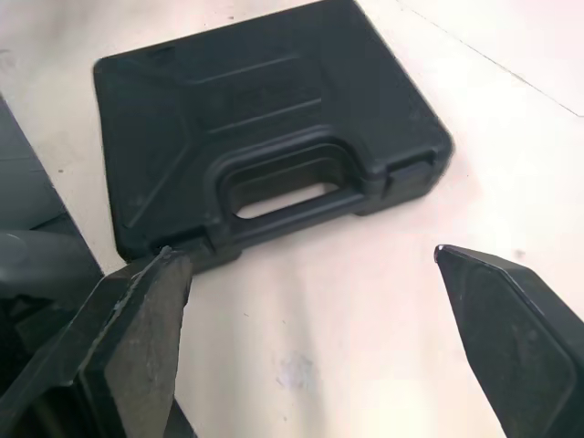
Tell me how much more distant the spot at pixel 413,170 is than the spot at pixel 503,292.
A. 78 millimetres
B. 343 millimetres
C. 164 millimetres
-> C. 164 millimetres
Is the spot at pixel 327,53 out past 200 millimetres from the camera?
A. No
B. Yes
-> B. Yes
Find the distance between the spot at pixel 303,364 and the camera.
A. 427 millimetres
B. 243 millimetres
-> B. 243 millimetres
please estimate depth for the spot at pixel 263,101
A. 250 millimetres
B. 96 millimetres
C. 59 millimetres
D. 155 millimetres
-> A. 250 millimetres
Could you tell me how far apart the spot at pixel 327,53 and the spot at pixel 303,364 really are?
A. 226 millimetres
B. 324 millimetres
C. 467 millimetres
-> A. 226 millimetres
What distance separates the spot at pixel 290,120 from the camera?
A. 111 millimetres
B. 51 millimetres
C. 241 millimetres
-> C. 241 millimetres
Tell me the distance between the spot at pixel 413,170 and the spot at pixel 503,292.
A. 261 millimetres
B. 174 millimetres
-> B. 174 millimetres
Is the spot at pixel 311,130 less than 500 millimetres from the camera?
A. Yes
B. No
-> A. Yes
